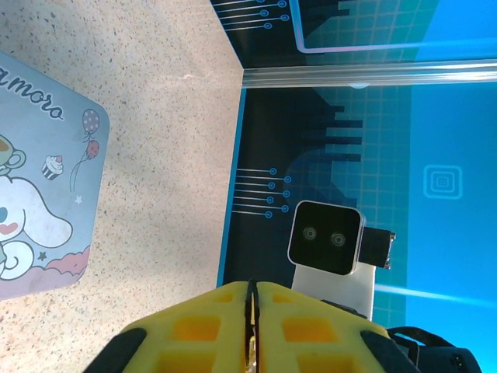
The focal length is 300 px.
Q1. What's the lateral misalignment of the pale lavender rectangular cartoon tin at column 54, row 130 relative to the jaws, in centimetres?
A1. 12.2 centimeters left

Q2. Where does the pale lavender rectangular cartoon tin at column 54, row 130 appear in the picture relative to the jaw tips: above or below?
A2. Above

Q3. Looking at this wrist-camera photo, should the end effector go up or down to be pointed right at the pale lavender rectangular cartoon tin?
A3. Up

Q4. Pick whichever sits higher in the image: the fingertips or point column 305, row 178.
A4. Point column 305, row 178

